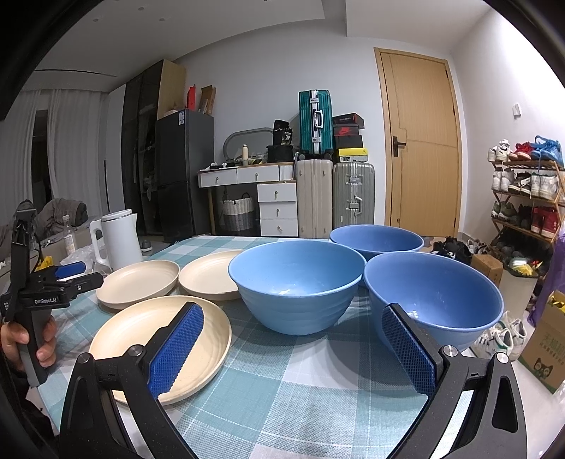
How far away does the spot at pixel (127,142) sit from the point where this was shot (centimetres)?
Estimated at 222.8 centimetres.
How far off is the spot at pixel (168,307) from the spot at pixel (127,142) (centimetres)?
It's about 332.6 centimetres.
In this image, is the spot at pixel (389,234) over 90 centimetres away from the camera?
no
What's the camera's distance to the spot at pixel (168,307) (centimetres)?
It's about 31.4 centimetres away.
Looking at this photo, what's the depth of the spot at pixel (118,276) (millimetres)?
Approximately 408 millimetres.
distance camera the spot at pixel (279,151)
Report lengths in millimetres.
Estimated at 1942 millimetres.
